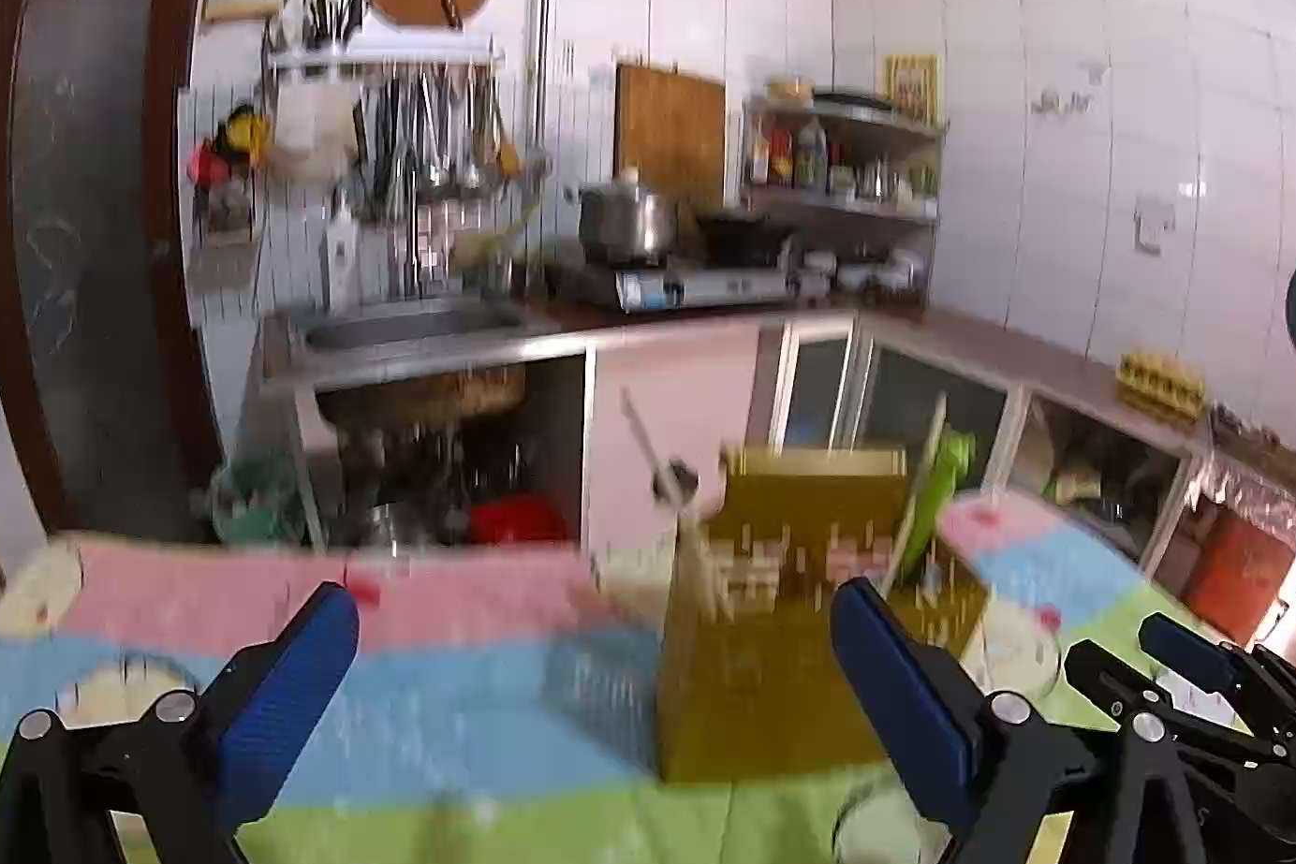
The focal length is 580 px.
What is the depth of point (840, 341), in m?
1.557
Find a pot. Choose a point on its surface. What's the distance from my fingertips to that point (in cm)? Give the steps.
Where the fingertips would meet: pixel (589, 576), depth ≈ 13.1 cm
Pot: pixel (629, 220), depth ≈ 128.0 cm
Forward = object depth - fingertip depth = 128.0 - 13.1 = 114.9 cm
Right of the fingertips ≈ 9.1 cm
Down from the fingertips ≈ -50.9 cm
Distance = √(forward² + right² + down²) = √(114.9² + 9.1² + (-50.9)²) = 126.0 cm
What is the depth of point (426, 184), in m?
1.273
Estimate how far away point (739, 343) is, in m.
1.413
